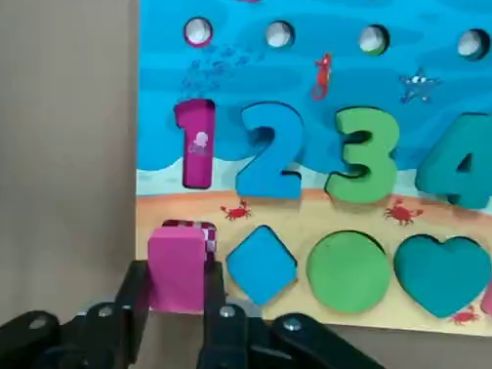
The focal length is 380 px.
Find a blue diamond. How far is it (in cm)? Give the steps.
Location: (262, 265)
Edges: (241, 242), (282, 290)
Apparent size = √((282 − 241)² + (290 − 242)²) = 63 px
Real size ≈ 2.8 cm
Distance = focal length × real size ÷ apparent size = 380 × 2.8 ÷ 63 = 16.9 cm
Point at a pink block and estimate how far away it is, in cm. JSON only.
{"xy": [178, 263], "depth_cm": 14.8}
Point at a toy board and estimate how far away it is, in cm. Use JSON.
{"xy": [168, 65], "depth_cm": 15.7}
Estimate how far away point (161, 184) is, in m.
0.166
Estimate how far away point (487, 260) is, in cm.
15.9
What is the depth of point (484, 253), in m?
0.159
